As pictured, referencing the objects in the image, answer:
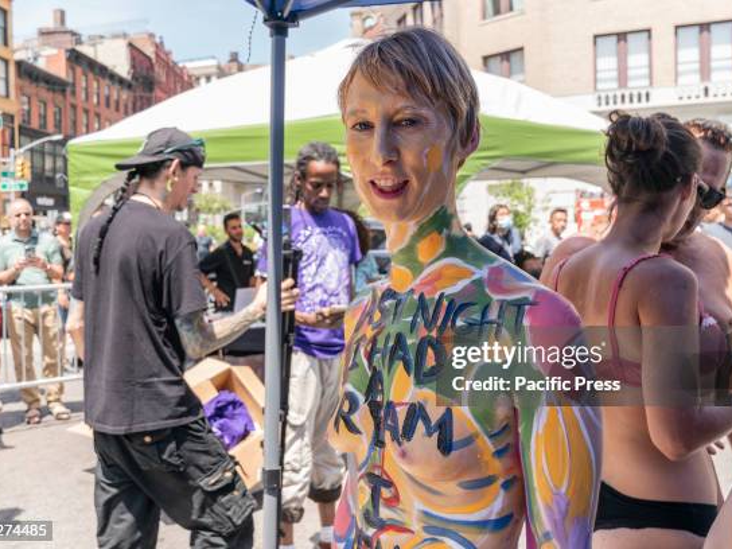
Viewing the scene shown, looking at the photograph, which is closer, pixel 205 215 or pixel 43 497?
pixel 43 497

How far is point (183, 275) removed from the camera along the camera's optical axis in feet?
8.21

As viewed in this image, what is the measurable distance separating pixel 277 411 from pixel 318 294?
130cm

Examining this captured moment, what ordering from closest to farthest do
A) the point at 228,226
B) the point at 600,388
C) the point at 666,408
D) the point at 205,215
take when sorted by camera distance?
1. the point at 600,388
2. the point at 666,408
3. the point at 228,226
4. the point at 205,215

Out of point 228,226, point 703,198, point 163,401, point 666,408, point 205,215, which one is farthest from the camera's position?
point 205,215

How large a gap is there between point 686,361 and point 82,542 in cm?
360

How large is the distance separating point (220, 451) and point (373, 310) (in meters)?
1.45

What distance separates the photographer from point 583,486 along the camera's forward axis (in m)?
1.03

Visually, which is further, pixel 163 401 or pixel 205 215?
pixel 205 215

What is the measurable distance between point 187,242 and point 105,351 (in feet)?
1.53

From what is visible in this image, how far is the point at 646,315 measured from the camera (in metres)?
1.57

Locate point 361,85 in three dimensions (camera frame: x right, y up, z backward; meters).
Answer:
(-0.01, 0.32, -1.22)

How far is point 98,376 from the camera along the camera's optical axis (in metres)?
2.52

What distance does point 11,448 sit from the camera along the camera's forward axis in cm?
577

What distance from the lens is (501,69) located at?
26.1 m

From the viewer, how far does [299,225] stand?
12.0ft

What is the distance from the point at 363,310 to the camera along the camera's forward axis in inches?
52.7

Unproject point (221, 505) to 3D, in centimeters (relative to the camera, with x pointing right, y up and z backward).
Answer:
(-49, -78, -245)

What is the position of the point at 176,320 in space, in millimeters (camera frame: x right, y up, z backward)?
(-651, -160, -2498)

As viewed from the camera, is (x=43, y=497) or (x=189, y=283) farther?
(x=43, y=497)

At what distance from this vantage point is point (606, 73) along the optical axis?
25.8 meters

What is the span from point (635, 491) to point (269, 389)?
116 cm

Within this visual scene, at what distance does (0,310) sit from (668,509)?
7035mm
